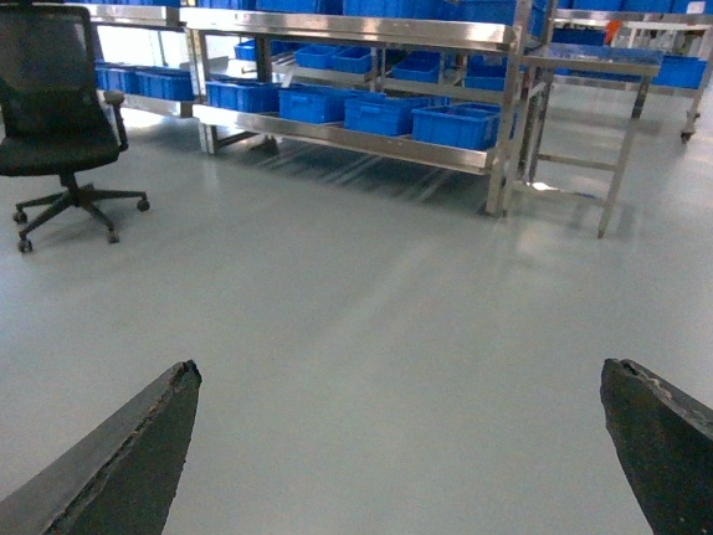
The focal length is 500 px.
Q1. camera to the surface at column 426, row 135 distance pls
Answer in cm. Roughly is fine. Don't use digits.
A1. two hundred forty-one centimetres

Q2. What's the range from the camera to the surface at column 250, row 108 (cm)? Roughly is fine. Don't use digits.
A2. two hundred eighty-six centimetres

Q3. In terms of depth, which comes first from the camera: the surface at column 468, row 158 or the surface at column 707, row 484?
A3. the surface at column 707, row 484

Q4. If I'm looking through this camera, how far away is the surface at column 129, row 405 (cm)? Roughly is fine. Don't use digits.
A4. eight centimetres

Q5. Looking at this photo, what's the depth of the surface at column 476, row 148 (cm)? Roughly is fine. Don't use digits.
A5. two hundred thirty-three centimetres

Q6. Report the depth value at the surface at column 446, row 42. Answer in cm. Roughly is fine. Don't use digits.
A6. two hundred fifteen centimetres

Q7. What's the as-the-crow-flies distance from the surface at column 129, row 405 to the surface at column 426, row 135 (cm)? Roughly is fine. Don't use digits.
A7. two hundred forty-five centimetres

